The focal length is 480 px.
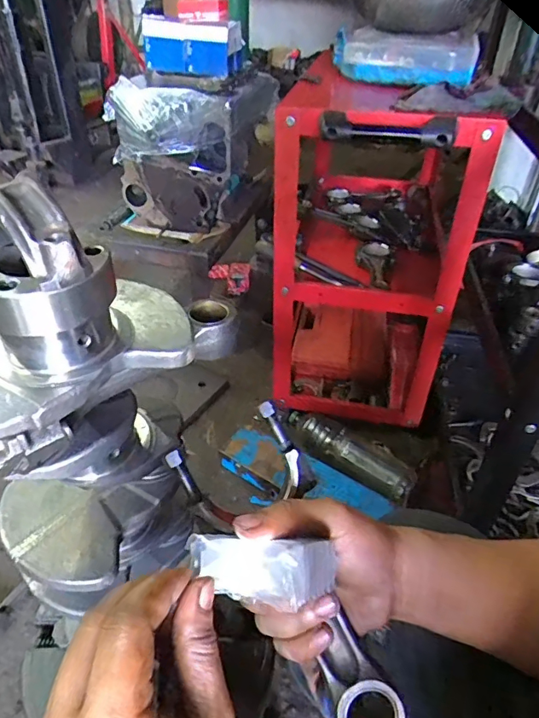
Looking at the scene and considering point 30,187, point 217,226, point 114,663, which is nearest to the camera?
point 114,663

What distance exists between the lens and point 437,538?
32.4 cm

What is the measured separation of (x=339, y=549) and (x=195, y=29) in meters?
1.231

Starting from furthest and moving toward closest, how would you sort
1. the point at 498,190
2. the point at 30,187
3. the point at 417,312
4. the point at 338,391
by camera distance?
the point at 498,190 → the point at 338,391 → the point at 417,312 → the point at 30,187

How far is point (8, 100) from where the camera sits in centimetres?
214.4

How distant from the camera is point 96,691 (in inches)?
7.16

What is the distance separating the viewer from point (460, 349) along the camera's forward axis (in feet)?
4.204

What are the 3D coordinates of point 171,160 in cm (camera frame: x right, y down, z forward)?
(-23.1, -46.9, 114.2)

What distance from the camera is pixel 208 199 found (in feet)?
3.999

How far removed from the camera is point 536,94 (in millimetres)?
903

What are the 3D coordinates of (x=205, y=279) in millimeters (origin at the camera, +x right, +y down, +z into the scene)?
(-167, -207, 1250)

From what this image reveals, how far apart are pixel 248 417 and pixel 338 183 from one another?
2.338ft

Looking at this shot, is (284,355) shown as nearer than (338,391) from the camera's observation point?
Yes

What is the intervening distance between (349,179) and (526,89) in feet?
1.796

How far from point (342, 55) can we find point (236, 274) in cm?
84.6

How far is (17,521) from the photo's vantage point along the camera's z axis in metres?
0.380

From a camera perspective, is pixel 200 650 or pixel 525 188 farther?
pixel 525 188

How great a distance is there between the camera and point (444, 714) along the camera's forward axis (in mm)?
369

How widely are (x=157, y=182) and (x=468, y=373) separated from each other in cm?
91.0

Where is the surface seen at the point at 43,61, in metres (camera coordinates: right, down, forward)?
(-0.940, -1.233, 2.002)

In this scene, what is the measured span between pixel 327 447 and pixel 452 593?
2.393ft

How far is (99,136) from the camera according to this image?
7.524 feet
